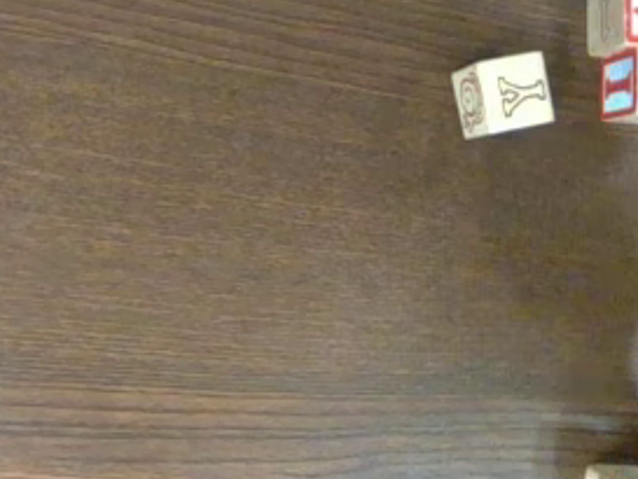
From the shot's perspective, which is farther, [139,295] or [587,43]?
[587,43]

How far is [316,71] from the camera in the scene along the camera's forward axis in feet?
1.077

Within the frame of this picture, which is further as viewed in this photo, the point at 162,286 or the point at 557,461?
the point at 557,461

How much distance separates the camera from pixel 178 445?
324mm

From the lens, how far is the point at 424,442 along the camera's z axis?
34.4 centimetres

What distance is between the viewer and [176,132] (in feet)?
1.043

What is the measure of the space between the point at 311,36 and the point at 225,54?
39mm

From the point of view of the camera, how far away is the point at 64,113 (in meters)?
0.309

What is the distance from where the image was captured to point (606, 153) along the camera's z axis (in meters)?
0.356

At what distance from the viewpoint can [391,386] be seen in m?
0.340

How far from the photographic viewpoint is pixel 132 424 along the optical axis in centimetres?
31.9

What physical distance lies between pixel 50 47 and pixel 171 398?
6.07 inches

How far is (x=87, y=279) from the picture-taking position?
313 millimetres

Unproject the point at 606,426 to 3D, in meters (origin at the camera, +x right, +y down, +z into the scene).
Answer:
(0.134, 0.087, 0.361)

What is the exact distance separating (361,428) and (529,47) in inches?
7.42

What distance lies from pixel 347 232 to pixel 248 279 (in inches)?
1.86

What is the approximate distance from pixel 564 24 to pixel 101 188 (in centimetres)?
22.3

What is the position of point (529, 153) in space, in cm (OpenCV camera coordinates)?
(9.7, -4.0, 34.9)

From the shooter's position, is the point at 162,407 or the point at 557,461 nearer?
the point at 162,407

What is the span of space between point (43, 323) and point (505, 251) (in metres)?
0.203

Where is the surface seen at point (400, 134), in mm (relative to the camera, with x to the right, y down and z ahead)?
(36, -47, 337)
